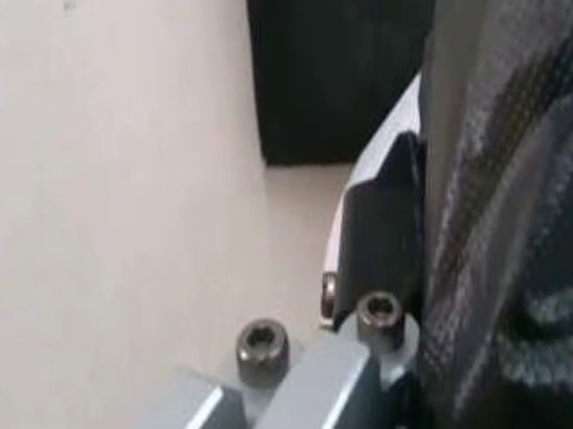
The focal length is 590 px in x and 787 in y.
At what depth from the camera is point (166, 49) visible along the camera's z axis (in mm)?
385

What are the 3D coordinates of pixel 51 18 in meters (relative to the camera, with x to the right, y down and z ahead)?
(-0.141, -0.090, 0.374)

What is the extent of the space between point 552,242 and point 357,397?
0.101 ft

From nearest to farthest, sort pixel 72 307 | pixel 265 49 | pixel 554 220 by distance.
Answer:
pixel 554 220 < pixel 265 49 < pixel 72 307

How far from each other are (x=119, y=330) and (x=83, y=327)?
0.078 ft

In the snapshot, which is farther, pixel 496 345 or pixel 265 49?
pixel 265 49

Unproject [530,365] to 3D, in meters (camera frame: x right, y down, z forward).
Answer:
(0.032, 0.015, 0.074)

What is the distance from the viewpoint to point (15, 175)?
0.402 metres

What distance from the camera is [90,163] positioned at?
1.323ft

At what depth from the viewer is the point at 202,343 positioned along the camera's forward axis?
0.454 m

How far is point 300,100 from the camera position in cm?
37.9

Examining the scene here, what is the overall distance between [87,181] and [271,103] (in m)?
0.128

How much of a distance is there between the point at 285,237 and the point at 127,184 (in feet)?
0.367

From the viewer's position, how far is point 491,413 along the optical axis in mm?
76

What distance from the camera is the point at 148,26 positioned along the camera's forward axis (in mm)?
379

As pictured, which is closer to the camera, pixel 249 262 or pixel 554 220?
pixel 554 220

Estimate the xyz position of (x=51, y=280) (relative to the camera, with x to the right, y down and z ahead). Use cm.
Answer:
(-15.7, 3.3, 42.6)

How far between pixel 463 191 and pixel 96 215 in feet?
1.201

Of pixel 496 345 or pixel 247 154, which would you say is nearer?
pixel 496 345

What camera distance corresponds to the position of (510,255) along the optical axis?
7.5 centimetres

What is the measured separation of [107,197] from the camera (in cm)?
41.2

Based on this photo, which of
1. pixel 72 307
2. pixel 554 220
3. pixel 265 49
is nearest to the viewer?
pixel 554 220

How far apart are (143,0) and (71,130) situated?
0.260 feet
